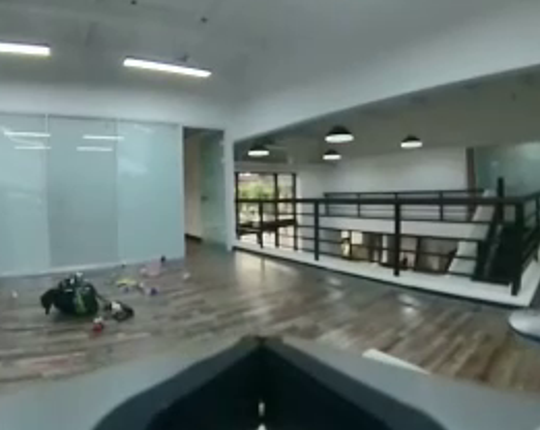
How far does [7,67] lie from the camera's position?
10.084ft

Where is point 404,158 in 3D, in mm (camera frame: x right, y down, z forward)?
(2906, -1207, 6471)

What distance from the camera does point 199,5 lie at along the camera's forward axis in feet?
10.943

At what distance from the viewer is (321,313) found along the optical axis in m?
2.594

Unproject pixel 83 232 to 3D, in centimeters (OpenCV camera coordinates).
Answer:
(-250.1, 25.8, 384.9)

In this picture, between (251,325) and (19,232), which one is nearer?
(251,325)

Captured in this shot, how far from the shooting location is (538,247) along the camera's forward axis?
3847mm

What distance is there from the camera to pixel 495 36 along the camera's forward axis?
6.994 ft

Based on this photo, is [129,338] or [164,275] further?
[164,275]

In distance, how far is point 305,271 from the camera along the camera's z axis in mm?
3892

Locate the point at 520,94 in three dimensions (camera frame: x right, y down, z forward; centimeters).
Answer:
(457.7, -213.4, 468.4)

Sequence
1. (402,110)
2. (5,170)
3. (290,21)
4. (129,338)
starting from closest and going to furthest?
(129,338) → (5,170) → (290,21) → (402,110)

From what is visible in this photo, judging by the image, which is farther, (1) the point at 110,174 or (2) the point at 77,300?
(1) the point at 110,174

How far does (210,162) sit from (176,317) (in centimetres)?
351.8

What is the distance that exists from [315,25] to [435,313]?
11.595 ft

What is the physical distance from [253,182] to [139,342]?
4705 millimetres

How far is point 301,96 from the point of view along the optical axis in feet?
13.085

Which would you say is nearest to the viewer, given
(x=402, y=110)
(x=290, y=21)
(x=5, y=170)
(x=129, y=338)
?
(x=129, y=338)

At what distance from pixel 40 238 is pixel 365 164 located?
19.971 feet

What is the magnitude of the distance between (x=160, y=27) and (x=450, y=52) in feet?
10.912

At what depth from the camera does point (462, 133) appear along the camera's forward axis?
5.378m

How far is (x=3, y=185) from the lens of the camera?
3185 millimetres

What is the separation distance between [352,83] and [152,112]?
9.496 ft
